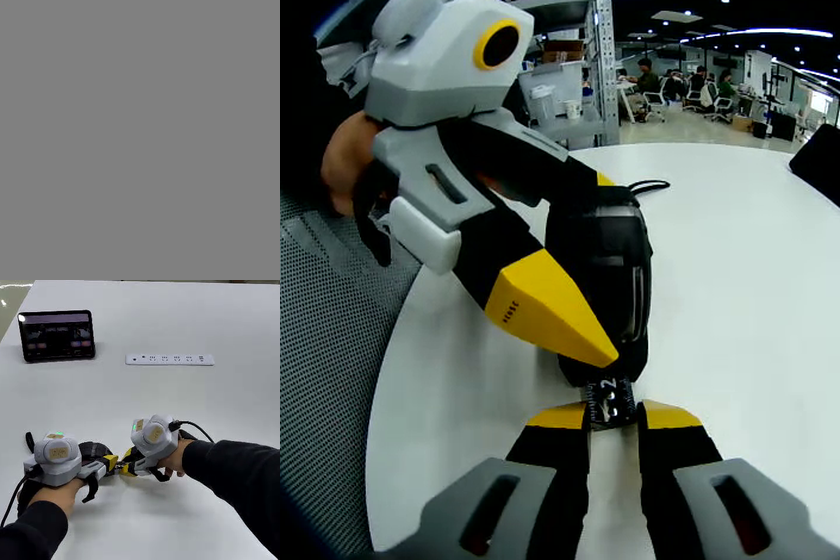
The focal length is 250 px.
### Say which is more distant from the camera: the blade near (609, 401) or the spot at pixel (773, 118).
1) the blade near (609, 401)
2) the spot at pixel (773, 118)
2

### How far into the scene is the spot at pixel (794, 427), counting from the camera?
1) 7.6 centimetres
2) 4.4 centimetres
1

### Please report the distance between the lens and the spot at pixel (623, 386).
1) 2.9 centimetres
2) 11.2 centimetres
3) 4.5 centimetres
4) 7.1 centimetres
2

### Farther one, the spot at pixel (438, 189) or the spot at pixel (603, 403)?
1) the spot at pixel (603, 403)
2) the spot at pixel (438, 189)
1

